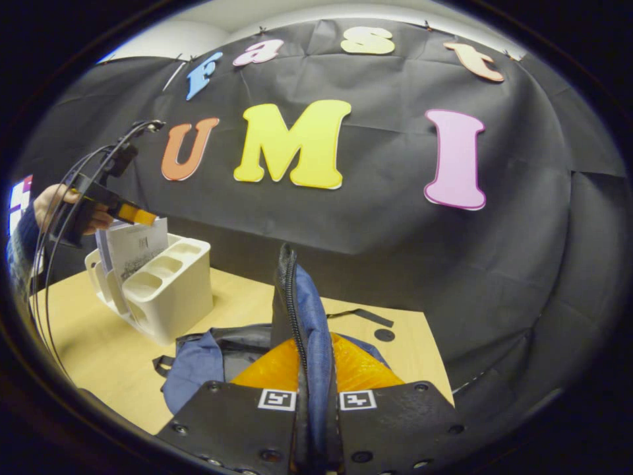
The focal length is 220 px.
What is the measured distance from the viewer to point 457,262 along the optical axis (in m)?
0.49

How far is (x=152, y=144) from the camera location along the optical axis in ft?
2.45

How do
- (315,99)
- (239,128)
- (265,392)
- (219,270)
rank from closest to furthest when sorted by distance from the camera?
(265,392), (315,99), (239,128), (219,270)

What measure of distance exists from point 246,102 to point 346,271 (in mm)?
724

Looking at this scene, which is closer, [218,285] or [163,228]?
[163,228]

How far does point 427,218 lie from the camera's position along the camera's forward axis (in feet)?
1.57

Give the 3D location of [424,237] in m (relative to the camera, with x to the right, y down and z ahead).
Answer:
(0.269, -0.005, 0.496)

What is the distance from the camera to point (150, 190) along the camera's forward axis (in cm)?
77.2

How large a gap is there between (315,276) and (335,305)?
113 mm

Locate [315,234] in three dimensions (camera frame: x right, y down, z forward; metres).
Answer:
(-0.002, -0.010, 0.579)

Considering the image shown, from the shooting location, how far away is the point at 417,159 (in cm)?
46.5

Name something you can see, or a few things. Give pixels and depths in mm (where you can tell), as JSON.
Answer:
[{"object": "wooden table", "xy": [93, 342]}, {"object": "books", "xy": [136, 247], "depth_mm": 359}, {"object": "bookshelf", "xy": [175, 294], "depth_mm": 343}, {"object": "bag", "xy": [192, 366], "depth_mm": 266}]

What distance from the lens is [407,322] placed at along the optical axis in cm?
53.0

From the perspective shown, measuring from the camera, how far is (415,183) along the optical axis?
0.47m

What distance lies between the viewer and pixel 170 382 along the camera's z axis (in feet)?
0.69

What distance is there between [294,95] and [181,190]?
1.839 ft

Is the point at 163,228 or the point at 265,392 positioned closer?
the point at 265,392

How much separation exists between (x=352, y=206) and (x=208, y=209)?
1.574 ft
